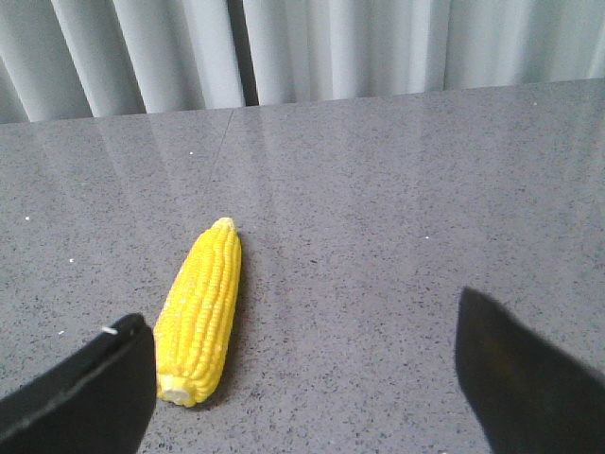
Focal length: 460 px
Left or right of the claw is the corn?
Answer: left
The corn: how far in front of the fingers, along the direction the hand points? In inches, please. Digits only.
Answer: 6
